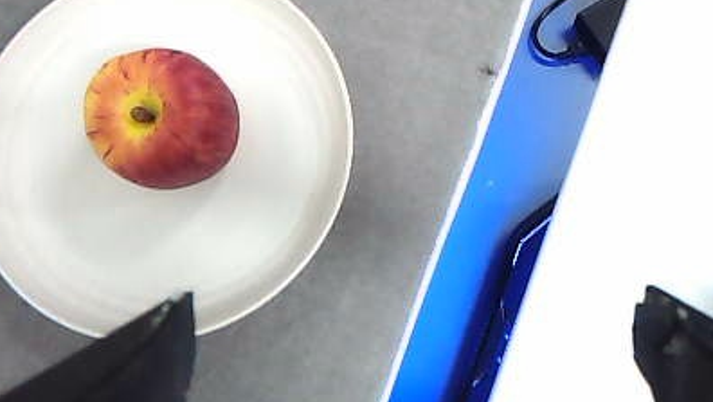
fingertip-to-plate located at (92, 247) lateral offset (millimetres; use signs: + is left) ... 169
fingertips → the apple (millimetres) ... 281
remaining TCP advance to the plate (millimetres) ... 268
